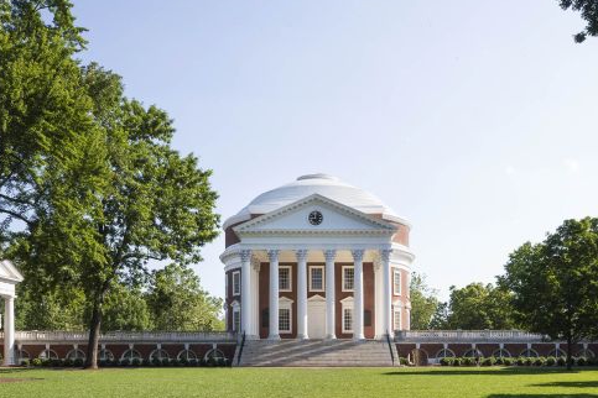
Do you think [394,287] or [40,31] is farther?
[394,287]

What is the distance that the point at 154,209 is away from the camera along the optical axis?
5031 cm

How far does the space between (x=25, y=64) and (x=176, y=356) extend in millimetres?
39635

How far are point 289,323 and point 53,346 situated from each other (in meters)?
19.3

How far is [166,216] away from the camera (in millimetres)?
50634

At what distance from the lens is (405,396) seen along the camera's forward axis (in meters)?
24.0

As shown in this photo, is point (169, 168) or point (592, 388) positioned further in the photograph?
point (169, 168)

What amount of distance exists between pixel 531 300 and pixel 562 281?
208 centimetres

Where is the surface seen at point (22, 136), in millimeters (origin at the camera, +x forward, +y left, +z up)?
(31014, 9940, 2248)

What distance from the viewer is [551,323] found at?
47309 millimetres

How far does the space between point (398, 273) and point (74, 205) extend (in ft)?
152

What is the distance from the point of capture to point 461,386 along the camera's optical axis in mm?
29116

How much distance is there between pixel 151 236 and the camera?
49.5 metres

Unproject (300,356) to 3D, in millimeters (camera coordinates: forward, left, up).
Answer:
(60560, -88, -11233)

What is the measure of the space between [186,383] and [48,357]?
38.1m

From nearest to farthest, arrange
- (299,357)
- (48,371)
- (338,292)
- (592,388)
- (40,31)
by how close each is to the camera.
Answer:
(592,388) < (40,31) < (48,371) < (299,357) < (338,292)

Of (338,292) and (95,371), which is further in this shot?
(338,292)

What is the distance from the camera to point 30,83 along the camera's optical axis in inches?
1202

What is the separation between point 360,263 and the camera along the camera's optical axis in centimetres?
6714

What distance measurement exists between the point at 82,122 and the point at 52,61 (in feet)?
8.15

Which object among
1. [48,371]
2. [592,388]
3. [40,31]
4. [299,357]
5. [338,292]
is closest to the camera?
[592,388]

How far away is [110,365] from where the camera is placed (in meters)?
63.2

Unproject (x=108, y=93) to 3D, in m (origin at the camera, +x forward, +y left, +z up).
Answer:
(39.61, 8.77, 4.87)
